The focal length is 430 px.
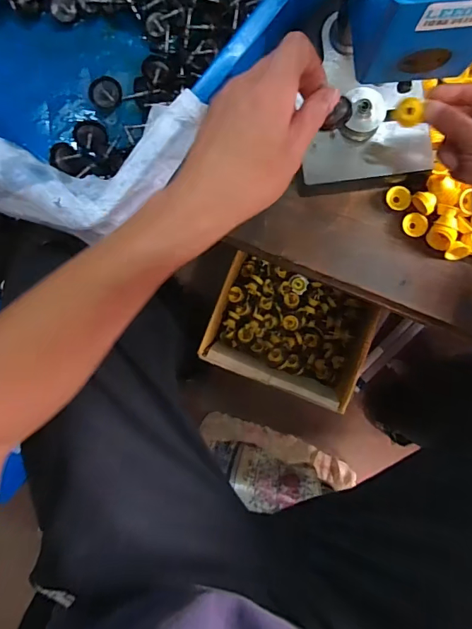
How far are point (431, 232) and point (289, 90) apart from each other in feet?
0.832

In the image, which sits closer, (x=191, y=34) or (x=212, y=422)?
(x=191, y=34)

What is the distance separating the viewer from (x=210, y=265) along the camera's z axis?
2.957 feet

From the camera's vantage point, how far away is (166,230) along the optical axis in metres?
0.259

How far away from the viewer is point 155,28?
0.411m

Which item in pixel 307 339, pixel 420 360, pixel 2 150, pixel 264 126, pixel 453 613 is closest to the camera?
pixel 264 126

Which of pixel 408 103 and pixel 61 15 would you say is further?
pixel 61 15

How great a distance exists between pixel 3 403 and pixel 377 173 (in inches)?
14.27

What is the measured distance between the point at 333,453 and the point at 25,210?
0.709m

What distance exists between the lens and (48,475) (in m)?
0.404

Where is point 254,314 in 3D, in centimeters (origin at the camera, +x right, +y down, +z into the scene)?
(3.0, -0.5, 70.8)

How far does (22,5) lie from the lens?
0.415 m

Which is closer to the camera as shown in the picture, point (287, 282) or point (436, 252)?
point (436, 252)

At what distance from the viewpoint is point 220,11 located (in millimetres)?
404

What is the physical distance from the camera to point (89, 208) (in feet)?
1.069

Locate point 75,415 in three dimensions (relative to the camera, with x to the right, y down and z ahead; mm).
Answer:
(-133, 81, 378)

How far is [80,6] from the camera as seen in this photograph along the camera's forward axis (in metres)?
0.418

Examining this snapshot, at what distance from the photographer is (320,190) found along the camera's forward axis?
1.443 feet

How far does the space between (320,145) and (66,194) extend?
231mm

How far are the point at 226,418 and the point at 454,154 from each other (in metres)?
0.641

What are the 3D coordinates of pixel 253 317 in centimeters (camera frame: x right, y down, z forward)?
(2.8, 0.1, 70.6)

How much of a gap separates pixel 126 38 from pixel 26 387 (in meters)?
0.367

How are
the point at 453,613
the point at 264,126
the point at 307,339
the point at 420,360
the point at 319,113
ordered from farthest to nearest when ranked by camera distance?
the point at 420,360 > the point at 307,339 > the point at 453,613 > the point at 319,113 > the point at 264,126
